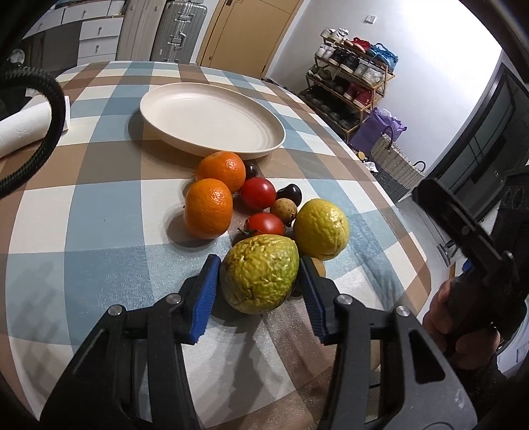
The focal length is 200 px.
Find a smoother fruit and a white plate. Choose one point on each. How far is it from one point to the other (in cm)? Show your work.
Smoother fruit: at (208, 211), depth ~ 12.3 cm
White plate: at (202, 120), depth ~ 25.3 cm
Difference in the image plane ~ 12.9 cm
Depth difference = 25.3 - 12.3 = 13.0 cm
Distance = sqrt(difference in the image plane**2 + depth difference**2) = sqrt(12.9**2 + 13.0**2) = 18.3 cm
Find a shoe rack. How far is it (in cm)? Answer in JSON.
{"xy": [377, 90], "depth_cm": 122.3}
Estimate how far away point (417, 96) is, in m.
1.059
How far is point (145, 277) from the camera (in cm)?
11.2
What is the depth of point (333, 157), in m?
0.356
